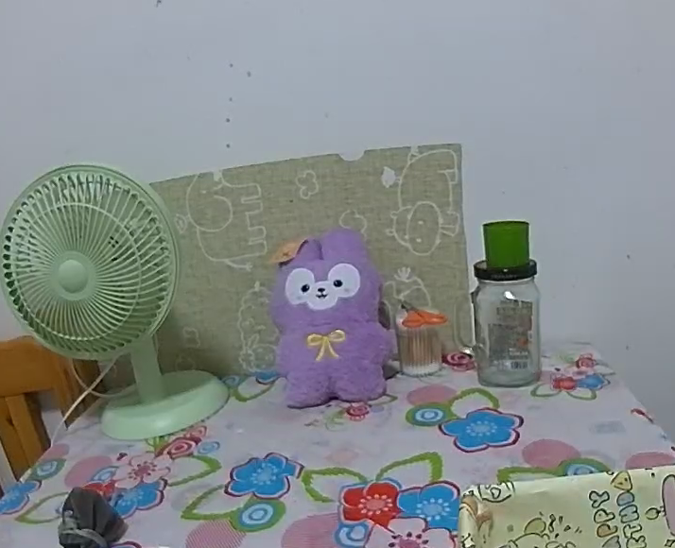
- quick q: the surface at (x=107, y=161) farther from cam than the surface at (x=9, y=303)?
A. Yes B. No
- A
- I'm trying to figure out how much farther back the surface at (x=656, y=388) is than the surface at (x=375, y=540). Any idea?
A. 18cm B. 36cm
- B
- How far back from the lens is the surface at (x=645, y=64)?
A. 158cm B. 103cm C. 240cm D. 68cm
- D
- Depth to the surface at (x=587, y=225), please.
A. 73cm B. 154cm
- A
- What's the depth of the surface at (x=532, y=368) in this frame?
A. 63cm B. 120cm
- A
